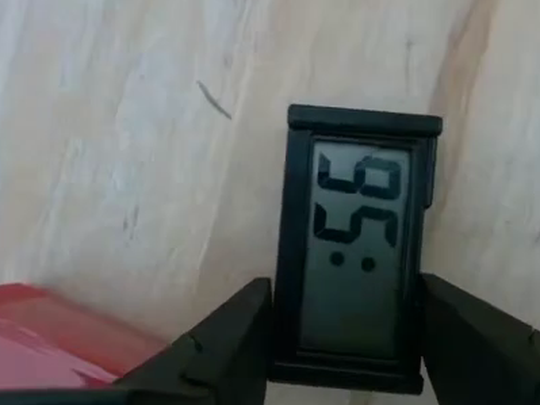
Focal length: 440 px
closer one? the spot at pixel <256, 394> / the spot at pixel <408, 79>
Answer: The spot at pixel <256, 394>.
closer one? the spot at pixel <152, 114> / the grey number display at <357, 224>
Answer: The grey number display at <357, 224>.
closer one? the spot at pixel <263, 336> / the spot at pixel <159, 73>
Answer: The spot at pixel <263, 336>.
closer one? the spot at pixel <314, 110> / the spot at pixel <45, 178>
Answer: The spot at pixel <314, 110>.
